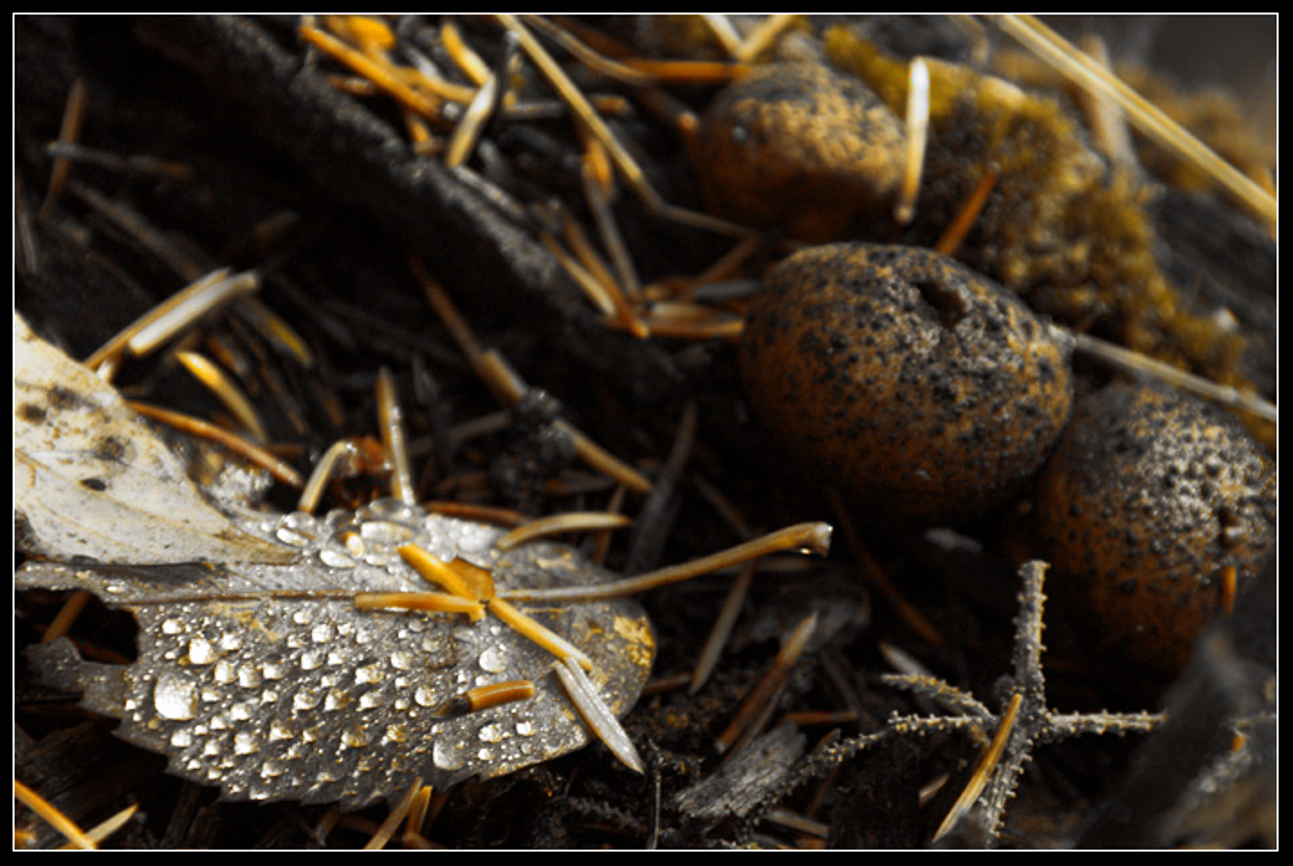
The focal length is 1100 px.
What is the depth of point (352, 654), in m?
0.070
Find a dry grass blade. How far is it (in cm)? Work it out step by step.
Position in the image: (1135, 109)
Endpoints: (1001, 15), (1275, 213)
Span in pixels = sqrt((1275 - 1001)^2 + (213 - 15)^2) = 338 px
Physical span: about 3.4 cm
Depth = focal length * physical span / span in pixels = 1100 * 3.4 / 338 = 11.1 cm
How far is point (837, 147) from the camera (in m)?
0.094
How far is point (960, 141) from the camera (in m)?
0.101
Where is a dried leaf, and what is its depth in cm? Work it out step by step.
Position in the image: (285, 619)
Endpoints: (15, 495), (588, 738)
Span in pixels = sqrt((588 - 15)^2 + (738 - 495)^2) = 622 px
Physical span: about 4.0 cm
Depth = focal length * physical span / span in pixels = 1100 * 4.0 / 622 = 7.1 cm
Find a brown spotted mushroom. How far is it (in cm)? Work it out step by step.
Position in the image: (904, 377)
Endpoints: (749, 309), (1048, 446)
Span in pixels = sqrt((1048 - 749)^2 + (446 - 309)^2) = 329 px
Physical span: about 2.4 cm
Depth = focal length * physical span / span in pixels = 1100 * 2.4 / 329 = 8.0 cm
